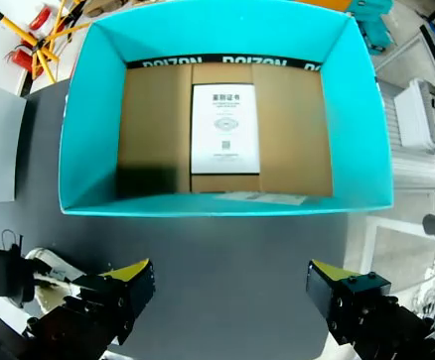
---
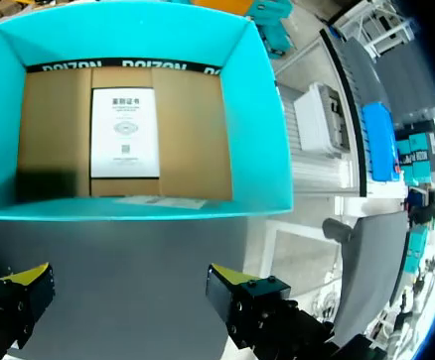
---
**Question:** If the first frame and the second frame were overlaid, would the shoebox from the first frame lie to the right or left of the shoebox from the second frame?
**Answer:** right

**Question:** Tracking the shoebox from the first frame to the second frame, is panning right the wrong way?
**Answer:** yes

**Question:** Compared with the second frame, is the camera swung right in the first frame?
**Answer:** no

